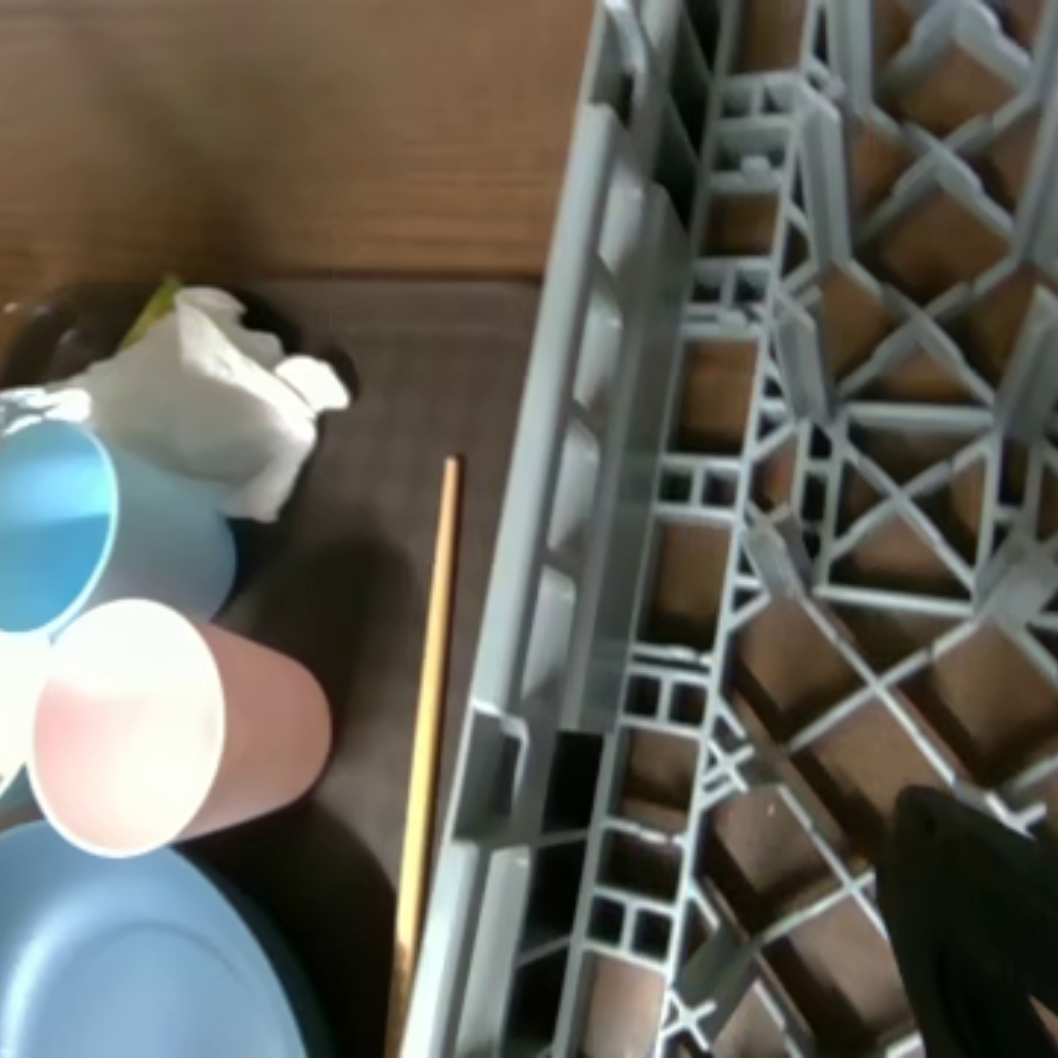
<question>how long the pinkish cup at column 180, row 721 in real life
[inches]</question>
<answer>Maybe 3.7 in.</answer>
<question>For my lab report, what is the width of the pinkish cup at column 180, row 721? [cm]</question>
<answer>My estimate is 6.7 cm.</answer>
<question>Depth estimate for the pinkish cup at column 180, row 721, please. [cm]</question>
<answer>Maybe 30.8 cm.</answer>
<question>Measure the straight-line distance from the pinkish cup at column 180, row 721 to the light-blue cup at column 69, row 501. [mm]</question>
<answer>Roughly 100 mm.</answer>
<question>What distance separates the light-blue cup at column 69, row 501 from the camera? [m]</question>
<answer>About 0.354 m from the camera.</answer>
